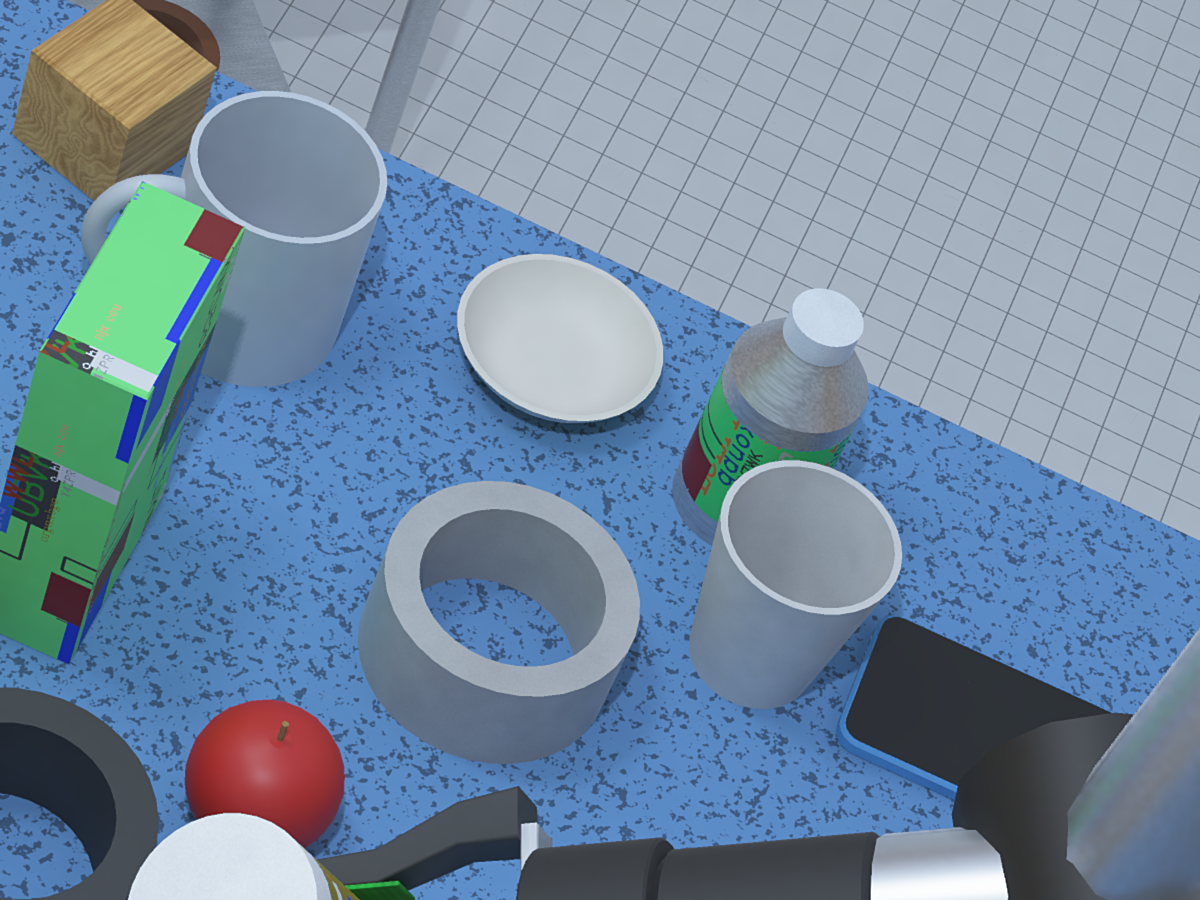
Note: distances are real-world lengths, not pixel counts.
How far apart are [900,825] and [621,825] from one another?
0.119 m

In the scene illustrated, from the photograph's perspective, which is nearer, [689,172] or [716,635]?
[716,635]

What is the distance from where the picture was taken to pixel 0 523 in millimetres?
1553

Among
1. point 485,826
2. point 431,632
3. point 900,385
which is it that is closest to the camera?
point 485,826

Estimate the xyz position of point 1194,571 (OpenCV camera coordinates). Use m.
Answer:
(0.258, 0.053, 1.789)

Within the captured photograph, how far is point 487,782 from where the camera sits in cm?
162.1

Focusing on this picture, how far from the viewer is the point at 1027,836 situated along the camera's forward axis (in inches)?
49.23

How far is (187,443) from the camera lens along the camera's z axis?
168.4cm

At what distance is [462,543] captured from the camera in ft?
5.438

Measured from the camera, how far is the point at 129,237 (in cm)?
151.8

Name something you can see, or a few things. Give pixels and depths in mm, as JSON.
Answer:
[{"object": "bowl", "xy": [559, 338], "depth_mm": 1768}, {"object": "mug", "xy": [281, 191], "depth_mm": 1732}]

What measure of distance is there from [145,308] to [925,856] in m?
0.396

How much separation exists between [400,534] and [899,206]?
1565mm

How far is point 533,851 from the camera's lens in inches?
51.46

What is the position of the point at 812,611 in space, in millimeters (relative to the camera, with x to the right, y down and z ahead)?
(83, 63, 1609)

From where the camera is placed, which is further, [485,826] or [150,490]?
[150,490]

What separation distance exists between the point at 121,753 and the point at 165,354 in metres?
0.153

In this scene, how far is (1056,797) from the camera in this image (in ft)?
4.104
